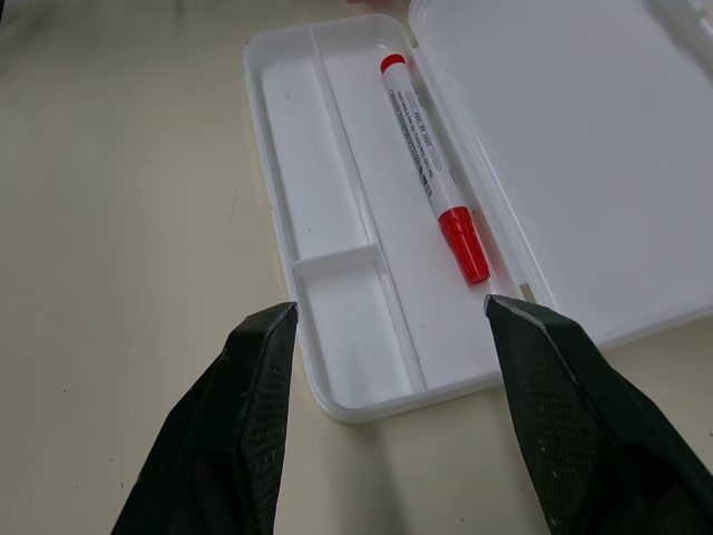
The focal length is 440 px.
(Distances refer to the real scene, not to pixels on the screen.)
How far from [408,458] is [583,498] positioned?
98 millimetres

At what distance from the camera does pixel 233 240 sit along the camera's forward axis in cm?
19.2

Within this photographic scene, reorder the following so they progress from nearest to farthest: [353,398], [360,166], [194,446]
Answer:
1. [194,446]
2. [353,398]
3. [360,166]

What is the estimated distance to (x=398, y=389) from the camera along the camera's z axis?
16.4cm

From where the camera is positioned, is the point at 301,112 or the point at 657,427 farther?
the point at 301,112

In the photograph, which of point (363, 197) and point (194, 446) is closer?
point (194, 446)

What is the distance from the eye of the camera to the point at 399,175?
0.20 m

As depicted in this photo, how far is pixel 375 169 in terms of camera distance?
0.668 ft

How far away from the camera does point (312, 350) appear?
170mm

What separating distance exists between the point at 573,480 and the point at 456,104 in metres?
0.18

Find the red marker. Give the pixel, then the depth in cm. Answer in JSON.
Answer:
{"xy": [428, 168], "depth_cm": 19.4}

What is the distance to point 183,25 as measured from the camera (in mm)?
246

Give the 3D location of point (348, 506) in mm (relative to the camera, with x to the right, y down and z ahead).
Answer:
(-1, 83, 150)

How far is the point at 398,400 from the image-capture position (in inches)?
6.24

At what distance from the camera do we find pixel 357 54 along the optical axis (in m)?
0.23

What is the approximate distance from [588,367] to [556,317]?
1.5 centimetres

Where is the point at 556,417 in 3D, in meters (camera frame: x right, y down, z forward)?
(0.034, 0.025, 0.071)

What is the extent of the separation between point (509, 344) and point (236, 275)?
0.405 ft
